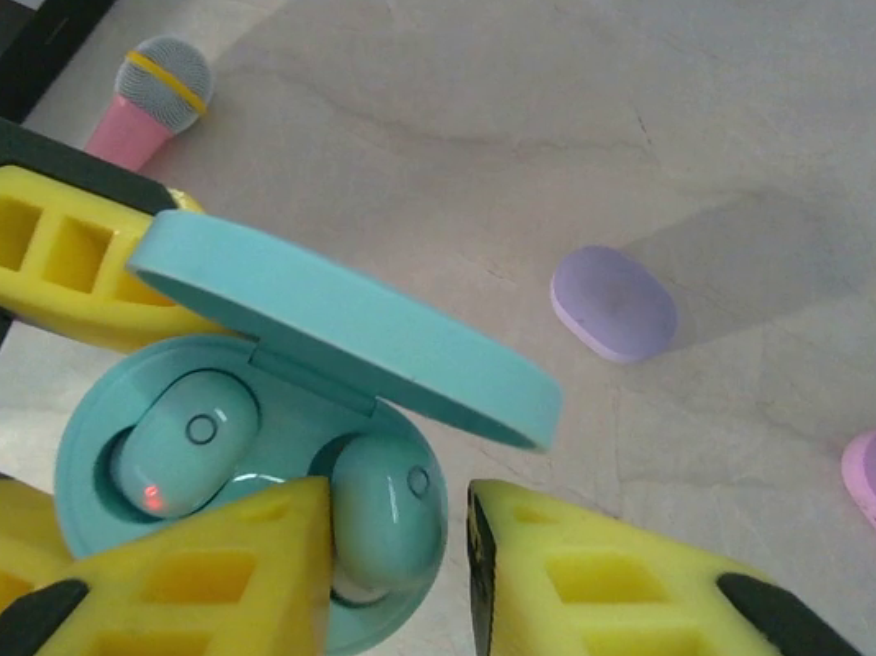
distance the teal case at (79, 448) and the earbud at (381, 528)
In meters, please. ~0.043 m
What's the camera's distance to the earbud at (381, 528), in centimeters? ~8.4 cm
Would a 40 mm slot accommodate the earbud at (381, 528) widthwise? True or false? True
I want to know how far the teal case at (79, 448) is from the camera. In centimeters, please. ~8.9 cm
